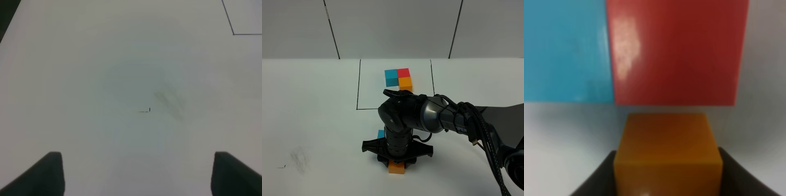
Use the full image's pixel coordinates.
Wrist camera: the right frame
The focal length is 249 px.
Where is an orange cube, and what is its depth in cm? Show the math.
Position in the image: (667, 157)
Edges: (616, 154), (719, 154)
Apparent size = 719 - 616 = 103 px
True size ≈ 4.0 cm
Distance = focal length · true size / apparent size = 249 · 4.0 / 103 = 9.7 cm
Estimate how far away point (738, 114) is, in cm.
12.6
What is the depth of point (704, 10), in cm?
7.0
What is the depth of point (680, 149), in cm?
9.8
